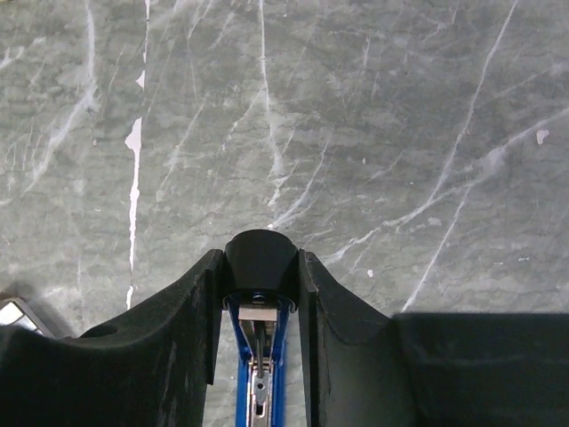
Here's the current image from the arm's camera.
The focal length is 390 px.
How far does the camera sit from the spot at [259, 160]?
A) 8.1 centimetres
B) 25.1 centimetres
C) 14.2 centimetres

B) 25.1 centimetres

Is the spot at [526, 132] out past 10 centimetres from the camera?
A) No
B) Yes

B) Yes

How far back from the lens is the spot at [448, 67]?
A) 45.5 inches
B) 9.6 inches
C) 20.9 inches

B) 9.6 inches

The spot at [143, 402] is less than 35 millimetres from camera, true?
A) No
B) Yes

A) No

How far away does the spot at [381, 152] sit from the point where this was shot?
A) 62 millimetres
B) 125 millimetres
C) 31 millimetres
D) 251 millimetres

D) 251 millimetres

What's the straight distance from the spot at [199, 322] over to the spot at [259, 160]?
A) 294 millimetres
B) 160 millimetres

B) 160 millimetres

